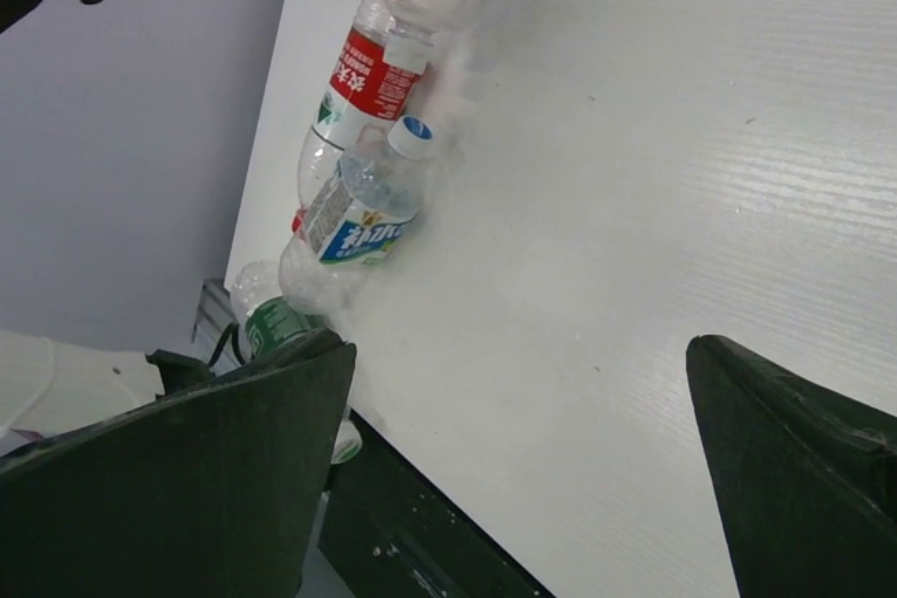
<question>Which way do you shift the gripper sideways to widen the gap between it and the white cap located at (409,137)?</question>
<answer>Right</answer>
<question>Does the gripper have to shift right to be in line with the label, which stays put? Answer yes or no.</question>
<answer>No</answer>
